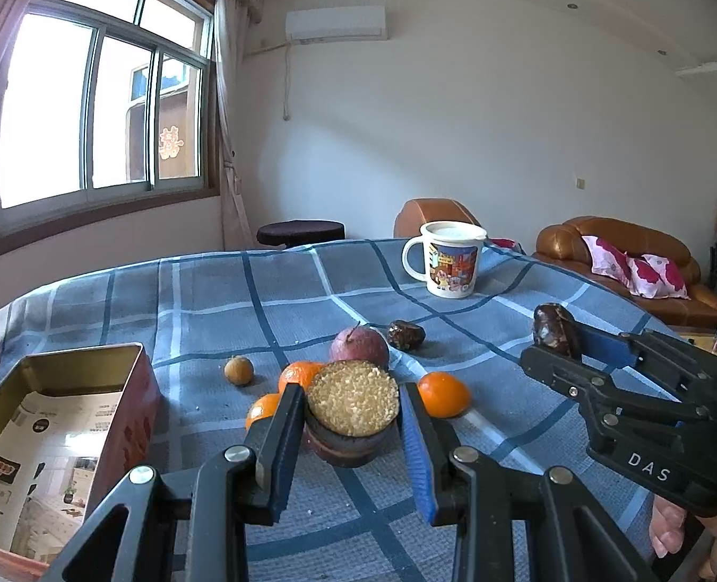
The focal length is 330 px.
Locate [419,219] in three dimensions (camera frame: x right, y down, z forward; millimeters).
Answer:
(289, -344, 1519)

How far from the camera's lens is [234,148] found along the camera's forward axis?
242.7cm

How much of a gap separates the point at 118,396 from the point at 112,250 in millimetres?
1412

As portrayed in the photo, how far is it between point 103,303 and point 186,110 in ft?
7.270

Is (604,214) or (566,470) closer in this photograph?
(566,470)

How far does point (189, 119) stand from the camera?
6.261ft

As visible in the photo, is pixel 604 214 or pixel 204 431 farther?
pixel 604 214

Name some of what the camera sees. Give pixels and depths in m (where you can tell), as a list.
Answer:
- blue checked cloth [344,514]: 0.146 m
- purple round fruit [360,344]: 0.242 m
- open gold-lined tin box [130,366]
- small brown fruit [239,369]: 0.251 m
- cartoon mug [450,265]: 0.444 m

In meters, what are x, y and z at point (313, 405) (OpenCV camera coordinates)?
(-0.015, 0.039, 0.105)

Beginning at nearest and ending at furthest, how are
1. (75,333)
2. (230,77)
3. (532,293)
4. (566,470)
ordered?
(566,470)
(75,333)
(532,293)
(230,77)

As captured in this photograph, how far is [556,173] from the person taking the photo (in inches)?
89.72

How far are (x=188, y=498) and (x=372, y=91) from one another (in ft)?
8.896

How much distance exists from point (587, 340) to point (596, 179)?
306.4 centimetres

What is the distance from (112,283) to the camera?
0.363 metres

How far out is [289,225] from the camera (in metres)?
2.357

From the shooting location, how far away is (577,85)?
197.1 centimetres

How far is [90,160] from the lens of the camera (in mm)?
1021

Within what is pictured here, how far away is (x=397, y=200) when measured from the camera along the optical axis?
251.8 centimetres
